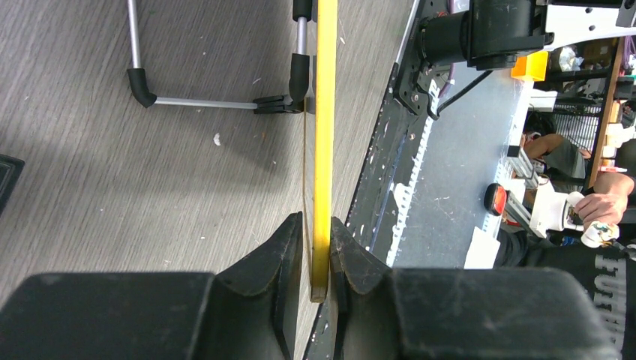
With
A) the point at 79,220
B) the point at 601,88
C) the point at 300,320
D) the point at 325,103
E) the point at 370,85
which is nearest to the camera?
the point at 325,103

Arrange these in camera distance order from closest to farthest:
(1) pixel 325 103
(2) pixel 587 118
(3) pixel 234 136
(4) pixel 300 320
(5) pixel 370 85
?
(1) pixel 325 103, (3) pixel 234 136, (4) pixel 300 320, (5) pixel 370 85, (2) pixel 587 118

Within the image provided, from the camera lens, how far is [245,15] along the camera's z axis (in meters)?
0.272

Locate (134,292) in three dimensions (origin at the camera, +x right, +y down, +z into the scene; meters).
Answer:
(-0.018, 0.011, 0.032)

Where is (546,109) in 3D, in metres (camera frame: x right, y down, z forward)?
(2.306, -0.736, 3.233)

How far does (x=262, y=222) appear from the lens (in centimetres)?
31.3

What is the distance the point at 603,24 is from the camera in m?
0.336

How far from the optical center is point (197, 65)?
25.0cm

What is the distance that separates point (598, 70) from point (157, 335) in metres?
3.532

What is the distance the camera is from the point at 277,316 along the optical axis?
0.212 feet

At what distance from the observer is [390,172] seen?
450 millimetres

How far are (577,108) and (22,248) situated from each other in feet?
13.741

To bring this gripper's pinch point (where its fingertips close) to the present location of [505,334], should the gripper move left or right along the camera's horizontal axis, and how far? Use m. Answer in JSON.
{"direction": "right", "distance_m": 0.020}

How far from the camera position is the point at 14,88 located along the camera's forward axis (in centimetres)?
18.1

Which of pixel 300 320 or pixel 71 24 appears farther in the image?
pixel 300 320

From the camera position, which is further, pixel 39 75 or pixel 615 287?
pixel 615 287

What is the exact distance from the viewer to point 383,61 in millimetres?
411

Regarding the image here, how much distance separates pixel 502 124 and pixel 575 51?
2.888 metres

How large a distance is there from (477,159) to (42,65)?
681 mm

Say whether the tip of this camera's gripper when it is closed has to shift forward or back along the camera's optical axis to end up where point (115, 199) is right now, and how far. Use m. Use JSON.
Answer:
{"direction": "forward", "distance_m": 0.074}

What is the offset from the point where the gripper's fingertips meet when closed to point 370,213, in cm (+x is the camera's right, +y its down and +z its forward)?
(7.2, 2.4, 28.1)

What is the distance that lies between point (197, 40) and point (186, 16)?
0.69 inches

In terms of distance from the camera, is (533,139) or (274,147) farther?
(533,139)

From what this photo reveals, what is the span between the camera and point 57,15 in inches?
7.47

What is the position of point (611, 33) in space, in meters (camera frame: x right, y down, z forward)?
(0.309, -0.156, 0.338)

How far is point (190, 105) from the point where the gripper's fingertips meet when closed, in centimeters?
15.8

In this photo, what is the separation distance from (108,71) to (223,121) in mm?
87
